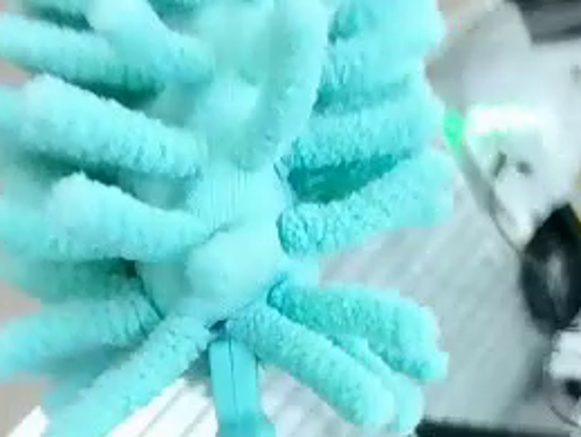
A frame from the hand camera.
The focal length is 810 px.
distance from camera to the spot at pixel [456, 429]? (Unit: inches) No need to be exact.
26 in.
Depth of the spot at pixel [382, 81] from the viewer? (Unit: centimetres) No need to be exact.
14 cm.
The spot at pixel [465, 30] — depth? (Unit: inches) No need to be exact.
37 in.
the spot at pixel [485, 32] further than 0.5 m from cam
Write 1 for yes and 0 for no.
1
